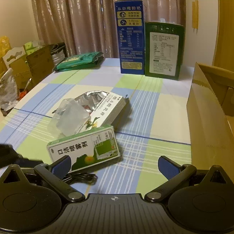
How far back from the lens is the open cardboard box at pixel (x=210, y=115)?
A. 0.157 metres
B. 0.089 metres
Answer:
A. 0.157 metres
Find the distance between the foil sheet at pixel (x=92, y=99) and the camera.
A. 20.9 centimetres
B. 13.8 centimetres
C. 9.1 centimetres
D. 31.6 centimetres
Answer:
D. 31.6 centimetres
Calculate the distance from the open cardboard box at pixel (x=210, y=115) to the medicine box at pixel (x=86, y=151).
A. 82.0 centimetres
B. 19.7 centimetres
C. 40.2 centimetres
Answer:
B. 19.7 centimetres
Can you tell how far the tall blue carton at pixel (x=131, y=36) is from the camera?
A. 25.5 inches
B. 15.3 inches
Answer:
B. 15.3 inches
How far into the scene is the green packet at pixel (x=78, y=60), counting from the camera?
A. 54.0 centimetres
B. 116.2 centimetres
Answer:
A. 54.0 centimetres
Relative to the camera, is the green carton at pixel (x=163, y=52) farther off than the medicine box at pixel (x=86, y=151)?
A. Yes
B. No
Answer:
A. Yes
